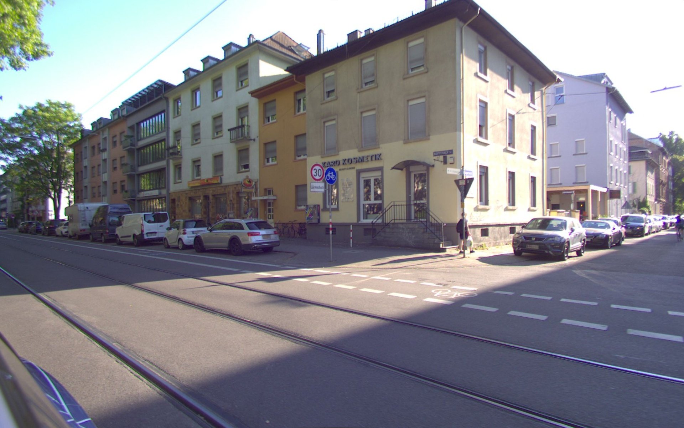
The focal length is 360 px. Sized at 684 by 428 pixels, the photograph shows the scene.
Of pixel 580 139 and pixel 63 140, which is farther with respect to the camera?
pixel 63 140

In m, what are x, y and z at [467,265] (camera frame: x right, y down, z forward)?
(4.08, 1.60, 11.13)

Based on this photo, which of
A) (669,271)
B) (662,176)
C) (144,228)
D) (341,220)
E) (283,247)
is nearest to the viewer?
(669,271)

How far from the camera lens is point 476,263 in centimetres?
1167

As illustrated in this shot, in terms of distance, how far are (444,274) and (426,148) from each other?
7.93 meters

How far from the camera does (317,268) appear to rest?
10.7 metres

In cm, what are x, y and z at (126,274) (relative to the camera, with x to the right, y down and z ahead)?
(-567, 161, 960)

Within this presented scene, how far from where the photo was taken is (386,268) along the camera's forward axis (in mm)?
10562

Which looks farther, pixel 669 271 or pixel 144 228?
pixel 144 228

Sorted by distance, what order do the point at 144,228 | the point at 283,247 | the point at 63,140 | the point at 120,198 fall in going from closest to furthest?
the point at 283,247 < the point at 144,228 < the point at 120,198 < the point at 63,140

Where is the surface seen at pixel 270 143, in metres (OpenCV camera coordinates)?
(-4.59, -4.61, 24.55)

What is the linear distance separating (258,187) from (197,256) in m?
11.5

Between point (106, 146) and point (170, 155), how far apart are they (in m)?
21.1

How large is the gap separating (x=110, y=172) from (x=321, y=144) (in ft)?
125

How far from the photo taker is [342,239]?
19.0 m

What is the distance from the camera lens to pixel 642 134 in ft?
238

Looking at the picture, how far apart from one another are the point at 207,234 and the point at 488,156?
13.5 metres

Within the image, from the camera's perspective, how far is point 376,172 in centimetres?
1777

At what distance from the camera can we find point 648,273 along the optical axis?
29.1 feet

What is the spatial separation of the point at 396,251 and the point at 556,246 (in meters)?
5.66

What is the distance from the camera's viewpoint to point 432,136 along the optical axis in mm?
15594

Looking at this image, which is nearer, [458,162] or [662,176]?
[458,162]

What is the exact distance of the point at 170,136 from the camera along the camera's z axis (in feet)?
114
